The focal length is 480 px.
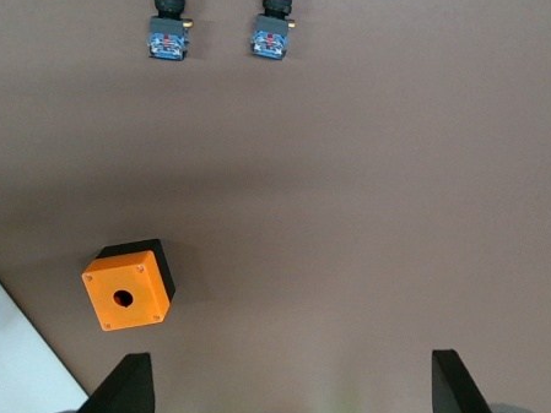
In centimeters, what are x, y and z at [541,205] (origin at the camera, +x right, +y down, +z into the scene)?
(33.1, -0.1, 55.9)

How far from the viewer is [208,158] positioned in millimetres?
557

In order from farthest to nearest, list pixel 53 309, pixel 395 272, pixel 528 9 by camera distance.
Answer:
pixel 53 309 > pixel 395 272 > pixel 528 9

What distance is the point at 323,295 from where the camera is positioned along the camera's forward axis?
2.040 ft

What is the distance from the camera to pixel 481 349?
0.646 m

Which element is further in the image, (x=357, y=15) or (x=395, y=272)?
(x=395, y=272)

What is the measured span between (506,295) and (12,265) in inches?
24.90

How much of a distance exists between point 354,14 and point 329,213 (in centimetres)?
23.1

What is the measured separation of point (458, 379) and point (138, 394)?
9.2cm

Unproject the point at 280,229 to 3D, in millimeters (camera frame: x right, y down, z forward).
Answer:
(7, 28, 588)

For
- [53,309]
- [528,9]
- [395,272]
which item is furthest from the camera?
[53,309]

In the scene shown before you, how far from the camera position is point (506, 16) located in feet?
1.569

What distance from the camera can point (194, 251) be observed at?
60.4cm

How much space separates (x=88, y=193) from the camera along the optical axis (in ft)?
1.903

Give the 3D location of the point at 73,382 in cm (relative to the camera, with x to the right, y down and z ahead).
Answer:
(-27.1, 23.8, 67.8)

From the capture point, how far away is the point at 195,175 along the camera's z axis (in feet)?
1.857

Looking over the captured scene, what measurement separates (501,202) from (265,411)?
0.441 metres

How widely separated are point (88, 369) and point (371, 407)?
1.308 feet

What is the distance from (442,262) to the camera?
59.6 centimetres

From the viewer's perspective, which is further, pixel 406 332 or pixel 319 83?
pixel 406 332

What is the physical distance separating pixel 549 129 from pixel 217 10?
398mm

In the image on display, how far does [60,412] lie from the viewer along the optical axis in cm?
58.0

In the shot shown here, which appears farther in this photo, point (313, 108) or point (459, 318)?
point (459, 318)
